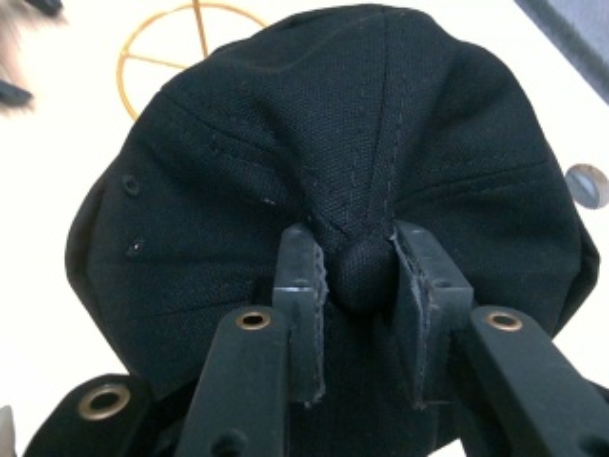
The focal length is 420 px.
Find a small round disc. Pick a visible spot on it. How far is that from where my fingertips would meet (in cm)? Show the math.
Where the fingertips would meet: pixel (349, 252), depth ≈ 11.2 cm
Small round disc: pixel (589, 183), depth ≈ 39.8 cm
Ahead = object depth - fingertip depth = 39.8 - 11.2 = 28.6 cm
Right of the fingertips ≈ 25.5 cm
Down from the fingertips ≈ -4.9 cm
Distance = √(ahead² + right² + down²) = √(28.6² + 25.5² + (-4.9)²) = 38.6 cm
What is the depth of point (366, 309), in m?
0.097
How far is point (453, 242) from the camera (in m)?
0.124
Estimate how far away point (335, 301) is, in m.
0.098
